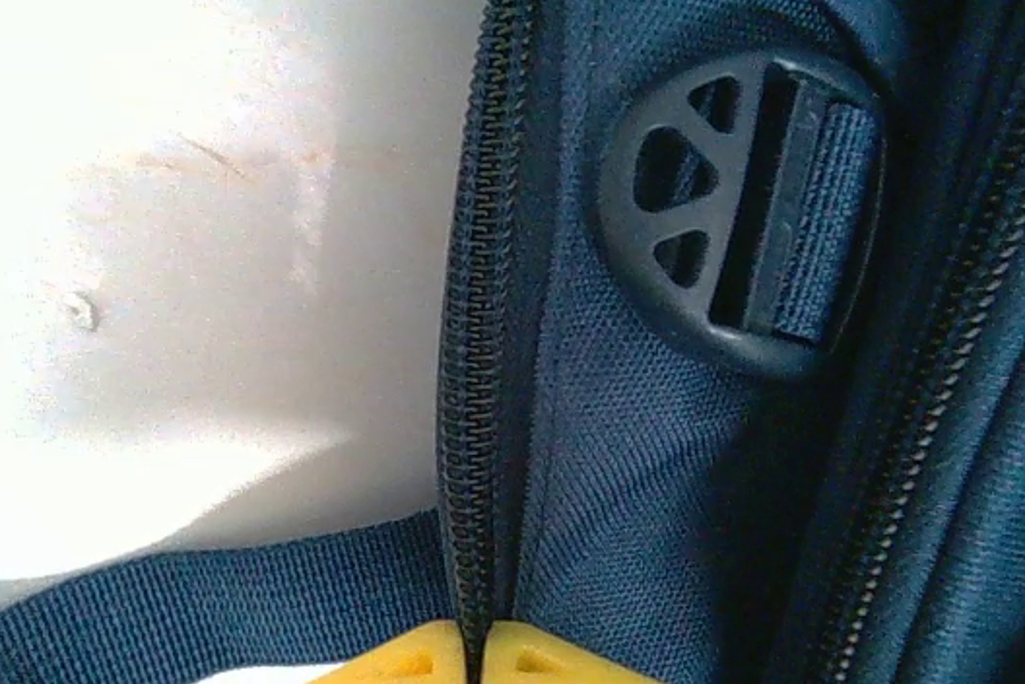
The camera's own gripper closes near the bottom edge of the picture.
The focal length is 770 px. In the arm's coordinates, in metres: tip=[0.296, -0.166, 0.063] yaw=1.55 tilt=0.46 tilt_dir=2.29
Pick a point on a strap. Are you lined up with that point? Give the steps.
Strap: at (132, 644)
Where the gripper would land: (419, 577)
Offset right in the picture ≈ -0.042 m
Offset up in the picture ≈ -0.006 m
Picture right, in the arm's axes = (cos(yaw), sin(yaw)) = (cos(1.55), sin(1.55)) = (0.021, 1.000)
Picture up, in the arm's axes = (-sin(yaw), cos(yaw)) = (-1.000, 0.021)
Move = offset right · picture right + offset up · picture up = -0.042 · (0.021, 1.000) + (-0.006) · (-1.000, 0.021) = (0.005, -0.042) m
New position = tip + move = (0.296, -0.166) + (0.005, -0.042) = (0.301, -0.208) m
Distance to move = √(0.005² + (-0.042)²) = 0.042 m
Lined up (within 0.02 m)? 0.042 ≥ 0.02, so no
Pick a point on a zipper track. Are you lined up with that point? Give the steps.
Zipper track: at (472, 304)
Where the gripper would land: (419, 577)
Offset right in the picture ≈ 0.001 m
Offset up in the picture ≈ 0.043 m
Picture right, in the arm's axes = (cos(yaw), sin(yaw)) = (cos(1.55), sin(1.55)) = (0.021, 1.000)
Picture up, in the arm's axes = (-sin(yaw), cos(yaw)) = (-1.000, 0.021)
Move = offset right · picture right + offset up · picture up = 0.001 · (0.021, 1.000) + 0.043 · (-1.000, 0.021) = (-0.043, 0.002) m
New position = tip + move = (0.296, -0.166) + (-0.043, 0.002) = (0.253, -0.164) m
Distance to move = √((-0.043)² + 0.002²) = 0.043 m
Lined up (within 0.02 m)? 0.043 ≥ 0.02, so no
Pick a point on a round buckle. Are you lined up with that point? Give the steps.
Round buckle: at (744, 206)
Where the gripper would land: (419, 577)
Offset right in the picture ≈ 0.047 m
Offset up in the picture ≈ 0.055 m
Picture right, in the arm's axes = (cos(yaw), sin(yaw)) = (cos(1.55), sin(1.55)) = (0.021, 1.000)
Picture up, in the arm's axes = (-sin(yaw), cos(yaw)) = (-1.000, 0.021)
Move = offset right · picture right + offset up · picture up = 0.047 · (0.021, 1.000) + 0.055 · (-1.000, 0.021) = (-0.054, 0.048) m
New position = tip + move = (0.296, -0.166) + (-0.054, 0.048) = (0.242, -0.118) m
Distance to move = √((-0.054)² + 0.048²) = 0.072 m
Lined up (within 0.02 m)? 0.072 ≥ 0.02, so no
